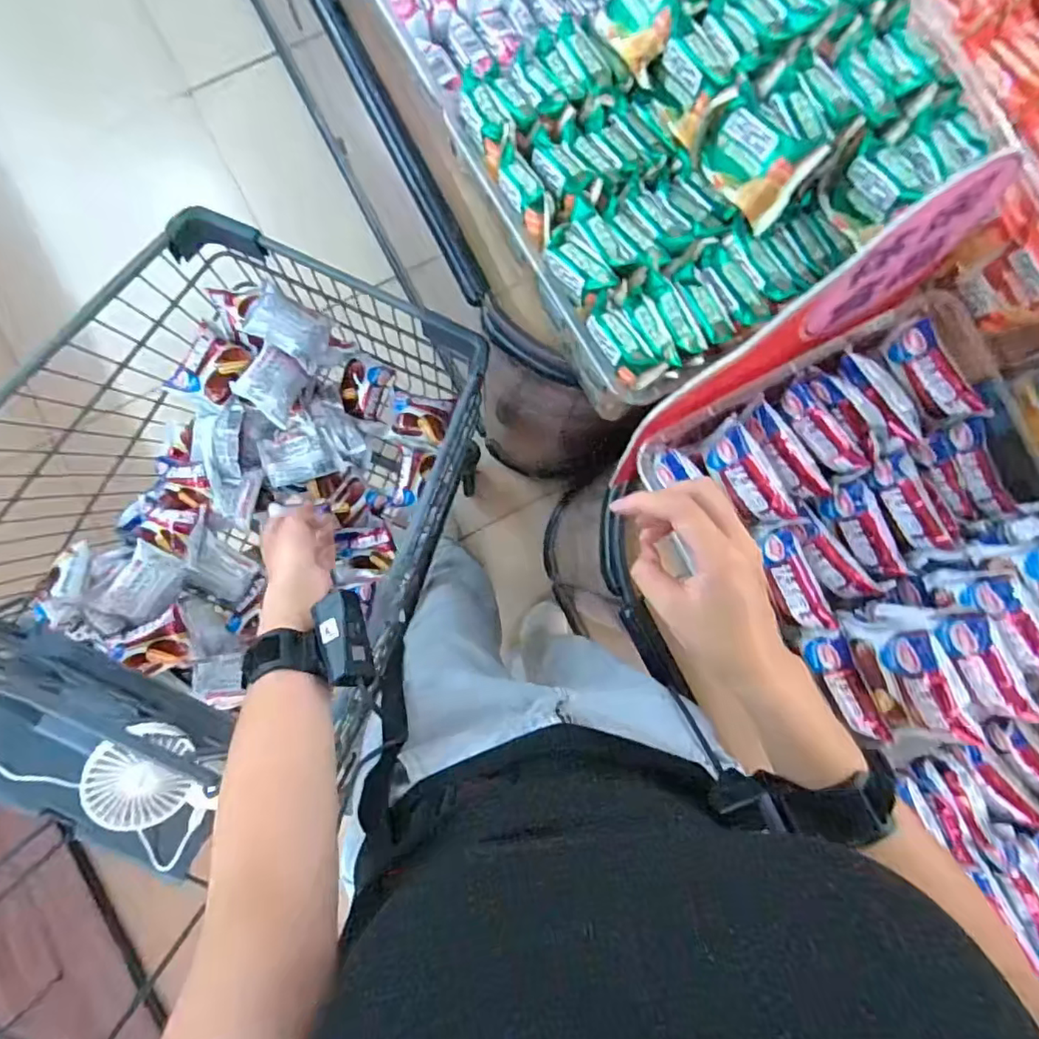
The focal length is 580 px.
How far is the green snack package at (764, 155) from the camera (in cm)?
41.0
